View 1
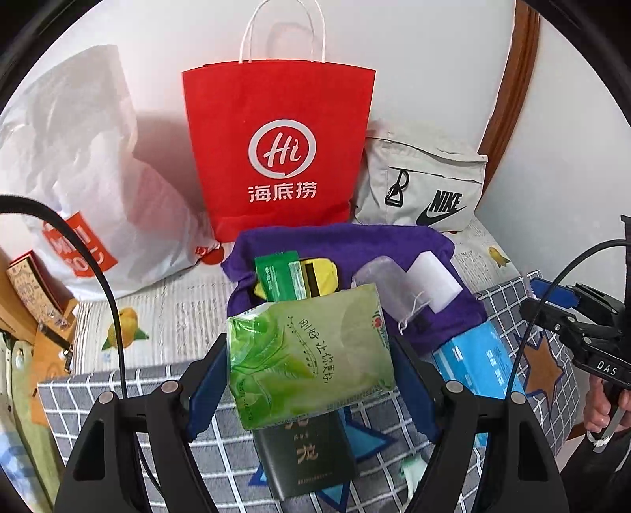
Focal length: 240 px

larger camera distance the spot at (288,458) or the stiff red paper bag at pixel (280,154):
stiff red paper bag at pixel (280,154)
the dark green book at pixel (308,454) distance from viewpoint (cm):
16.4
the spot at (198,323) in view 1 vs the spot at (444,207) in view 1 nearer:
spot at (198,323) in view 1
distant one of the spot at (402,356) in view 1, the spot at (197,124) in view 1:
spot at (197,124) in view 1
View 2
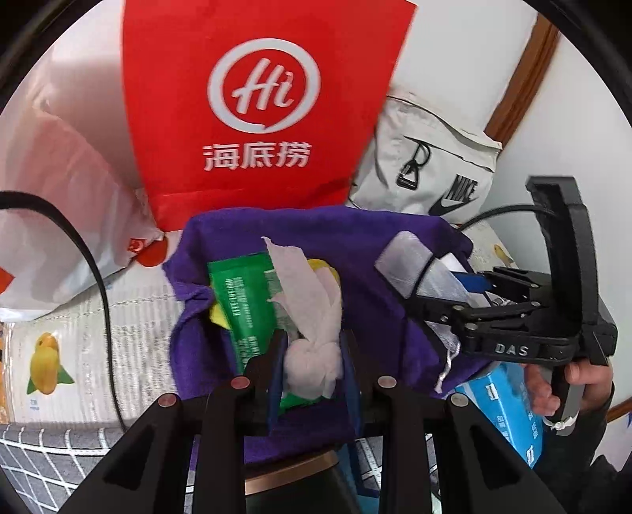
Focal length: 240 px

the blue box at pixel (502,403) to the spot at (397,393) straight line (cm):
19.7
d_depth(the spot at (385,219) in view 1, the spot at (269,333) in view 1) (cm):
29.8
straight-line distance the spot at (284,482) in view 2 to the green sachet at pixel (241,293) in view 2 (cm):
12.9
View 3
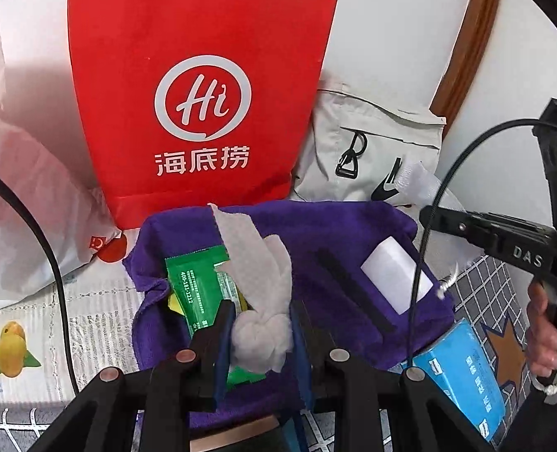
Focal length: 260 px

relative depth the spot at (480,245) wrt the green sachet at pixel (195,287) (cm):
-7.0
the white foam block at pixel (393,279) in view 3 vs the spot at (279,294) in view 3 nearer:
spot at (279,294) in view 3
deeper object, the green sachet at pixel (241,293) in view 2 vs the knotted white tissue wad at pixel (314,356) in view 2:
green sachet
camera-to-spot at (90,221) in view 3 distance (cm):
23.2
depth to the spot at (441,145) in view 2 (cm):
25.2
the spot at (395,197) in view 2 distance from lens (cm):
28.3
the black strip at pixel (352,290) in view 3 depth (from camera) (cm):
28.3
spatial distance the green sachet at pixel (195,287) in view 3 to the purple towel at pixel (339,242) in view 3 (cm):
20.1
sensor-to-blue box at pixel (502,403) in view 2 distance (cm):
15.5
